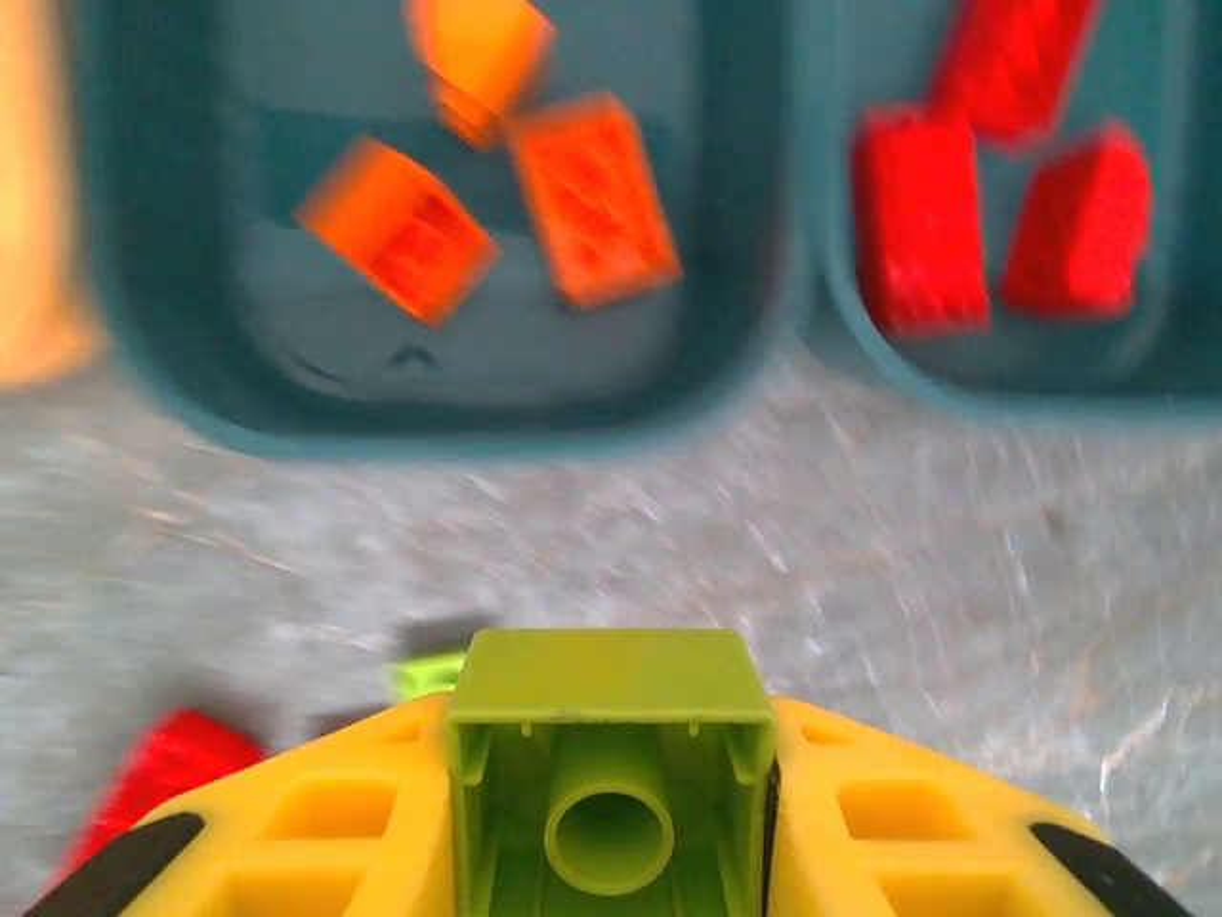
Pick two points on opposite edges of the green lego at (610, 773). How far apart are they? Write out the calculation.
True size ≈ 3.0 cm
Edges: (449, 773), (770, 773)
Apparent size = 770 - 449 = 321 px
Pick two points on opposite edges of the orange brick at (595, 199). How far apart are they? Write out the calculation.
True size ≈ 3.4 cm
Edges: (536, 218), (653, 182)
Apparent size = √((653 - 536)² + (218 - 182)²) = 122 px
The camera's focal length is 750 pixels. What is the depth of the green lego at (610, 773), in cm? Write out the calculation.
Depth = focal length · true size / apparent size = 750 · 3.0 / 321 = 7.0 cm
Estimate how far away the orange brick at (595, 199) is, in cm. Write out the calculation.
Depth = focal length · true size / apparent size = 750 · 3.4 / 122 = 20.9 cm
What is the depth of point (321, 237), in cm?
22.3
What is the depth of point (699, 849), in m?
0.080
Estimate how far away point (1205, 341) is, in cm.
23.8
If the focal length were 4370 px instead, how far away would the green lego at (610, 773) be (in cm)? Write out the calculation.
Depth = focal length · true size / apparent size = 4370 · 3.0 / 321 = 40.8 cm
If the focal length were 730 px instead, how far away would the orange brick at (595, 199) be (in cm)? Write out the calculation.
Depth = focal length · true size / apparent size = 730 · 3.4 / 122 = 20.3 cm
